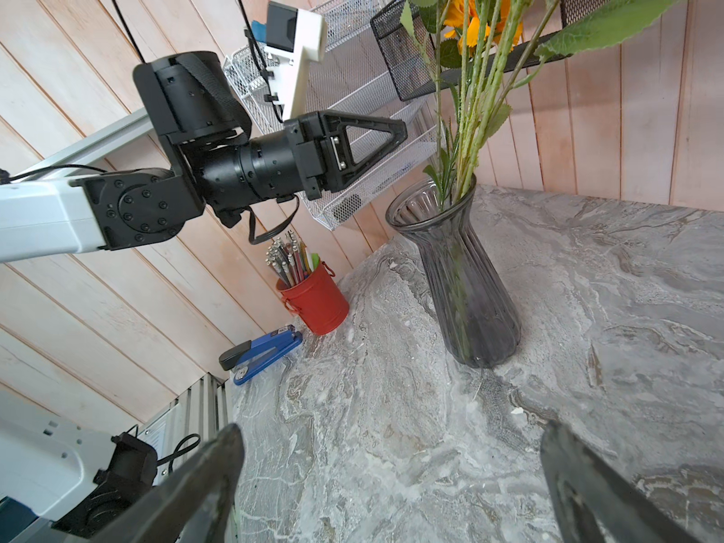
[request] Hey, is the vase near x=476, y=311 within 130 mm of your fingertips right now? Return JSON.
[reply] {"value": false}
